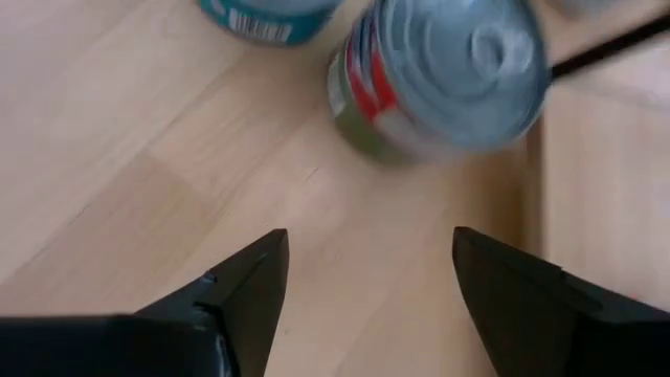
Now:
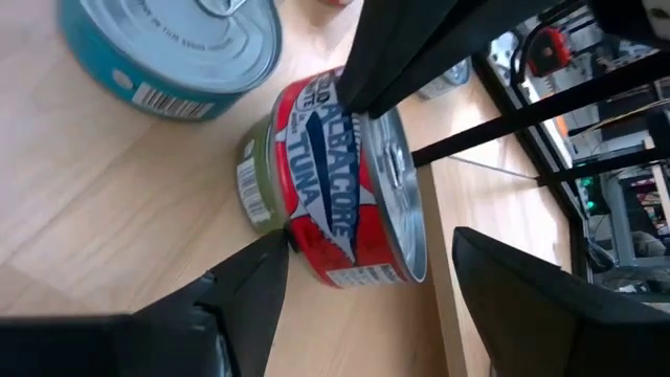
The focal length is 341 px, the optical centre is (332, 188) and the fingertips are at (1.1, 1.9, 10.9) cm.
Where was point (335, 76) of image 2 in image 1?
out of view
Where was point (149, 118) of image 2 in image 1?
[244, 44]
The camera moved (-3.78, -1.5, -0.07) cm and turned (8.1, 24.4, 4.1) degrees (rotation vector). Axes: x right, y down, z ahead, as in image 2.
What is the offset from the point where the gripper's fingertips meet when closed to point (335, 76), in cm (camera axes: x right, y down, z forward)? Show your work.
In image 1: out of view, so can't triangulate
Depth ≈ 10.7 cm
Right of the camera = (x − centre x) × depth / focal length = (335 − 332) × 10.7 / 341 = 0.1 cm
Down from the camera = (y − centre y) × depth / focal length = (76 − 188) × 10.7 / 341 = -3.5 cm
Offset = (right, down, depth) − fingertips = (0.1, -3.5, 10.7) − (1.1, 1.9, 10.9) = (-1.0, -5.4, -0.2) cm
Between the fingers? no
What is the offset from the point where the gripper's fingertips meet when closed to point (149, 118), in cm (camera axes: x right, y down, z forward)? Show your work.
In image 1: (244, 44)
Lens distortion: small
Corrected for the turn = (244, 44) rotated by (-8.1, -24.4, -4.1) degrees = (57, 85)
Shift in x = 57 − 149 = -92 px
Pixels from centre = 57 − 332 = -275 px
Depth = (focal length × move right − pixels from centre × move ahead) / shift = (341 × (-3.78) − (-275) × (-0.07)) / (-92) = (-1288.98 − 19.25) / (-92) = -1308.23 / (-92) = 14.2 cm
Right of the camera = (x − centre x) × depth / focal length = (149 − 332) × 14.2 / 341 = -7.6 cm
Down from the camera = (y − centre y) × depth / focal length = (118 − 188) × 14.2 / 341 = -2.9 cm
Offset = (right, down, depth) − fingertips = (-7.6, -2.9, 14.2) − (1.1, 1.9, 10.9) = (-8.7, -4.8, 3.3) cm
Between the fingers? no
